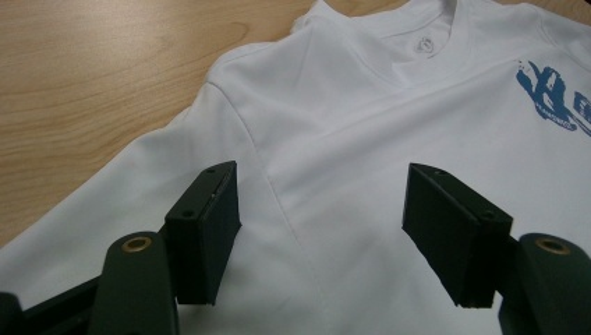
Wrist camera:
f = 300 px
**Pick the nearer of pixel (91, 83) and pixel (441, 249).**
pixel (441, 249)

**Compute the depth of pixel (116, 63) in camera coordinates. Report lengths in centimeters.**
12.8 cm

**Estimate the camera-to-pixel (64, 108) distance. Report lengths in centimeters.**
11.2 cm

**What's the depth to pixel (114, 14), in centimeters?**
14.2 cm

